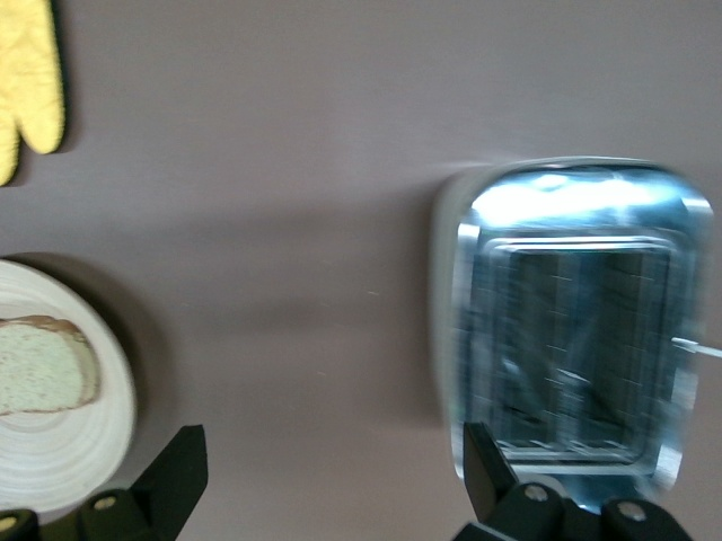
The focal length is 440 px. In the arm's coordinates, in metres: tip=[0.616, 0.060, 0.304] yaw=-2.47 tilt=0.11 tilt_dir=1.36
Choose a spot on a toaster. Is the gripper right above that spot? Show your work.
Toaster: pixel (575, 320)
Where the gripper would land: (375, 275)
Gap right in the image ~ 0.142 m
Gap up in the image ~ 0.002 m
Image right, in the arm's axes = (cos(yaw), sin(yaw)) = (cos(-2.47), sin(-2.47)) = (-0.783, -0.622)
Image up, in the arm's axes = (-sin(yaw), cos(yaw)) = (0.622, -0.783)
Move = gap right * image right + gap up * image up = 0.142 * (-0.783, -0.622) + 0.002 * (0.622, -0.783) = (-0.110, -0.090) m
Goal = tip + move = (0.616, 0.060) + (-0.110, -0.090) = (0.506, -0.030) m
Length of the move = sqrt((-0.110)**2 + (-0.090)**2) = 0.142 m
Lined up (within 0.02 m)? 0.142 >= 0.02, so no
